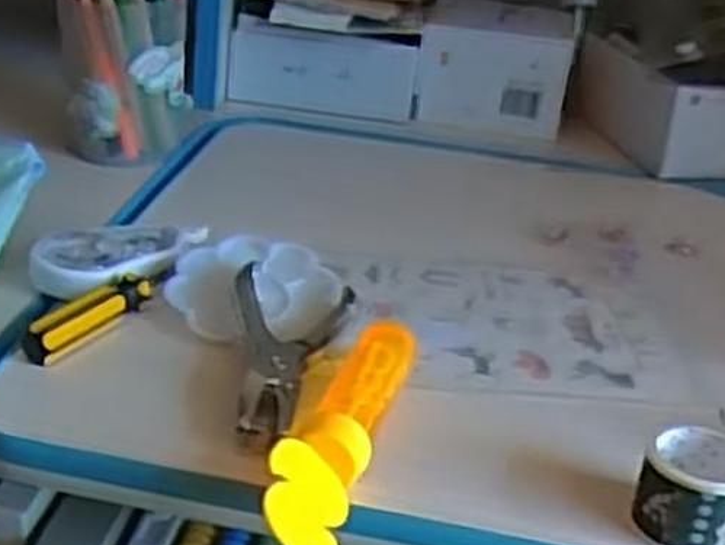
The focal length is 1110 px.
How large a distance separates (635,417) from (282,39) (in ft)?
1.393

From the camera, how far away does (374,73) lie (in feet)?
2.525

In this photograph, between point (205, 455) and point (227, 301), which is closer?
point (205, 455)

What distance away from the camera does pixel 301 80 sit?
0.774 meters

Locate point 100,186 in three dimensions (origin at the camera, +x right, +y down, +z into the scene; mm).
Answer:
(-157, -52, 655)

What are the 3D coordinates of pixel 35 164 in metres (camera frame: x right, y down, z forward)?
(-0.160, -0.053, 0.533)

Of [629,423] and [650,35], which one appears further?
[650,35]

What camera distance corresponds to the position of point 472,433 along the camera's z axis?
41.2 cm

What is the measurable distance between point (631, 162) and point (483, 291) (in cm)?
25.4

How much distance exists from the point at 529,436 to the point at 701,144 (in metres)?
0.362

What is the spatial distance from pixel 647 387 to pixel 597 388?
21mm

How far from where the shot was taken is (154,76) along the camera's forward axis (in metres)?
0.638

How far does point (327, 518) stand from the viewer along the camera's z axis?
1.198ft

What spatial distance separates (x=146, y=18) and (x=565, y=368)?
1.028 ft

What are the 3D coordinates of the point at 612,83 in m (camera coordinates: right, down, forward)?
(0.173, -0.131, 0.781)

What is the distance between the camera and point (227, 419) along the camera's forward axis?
1.370ft

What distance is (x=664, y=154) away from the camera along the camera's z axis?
719 millimetres

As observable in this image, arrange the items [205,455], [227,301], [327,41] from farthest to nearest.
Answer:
1. [327,41]
2. [227,301]
3. [205,455]

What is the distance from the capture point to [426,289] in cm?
54.1

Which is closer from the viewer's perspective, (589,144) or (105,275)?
(105,275)

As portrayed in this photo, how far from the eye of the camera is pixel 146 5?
24.39 inches

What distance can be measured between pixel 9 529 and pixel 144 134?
0.868 feet

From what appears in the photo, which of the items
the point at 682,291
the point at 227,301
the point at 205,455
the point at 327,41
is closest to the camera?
the point at 205,455
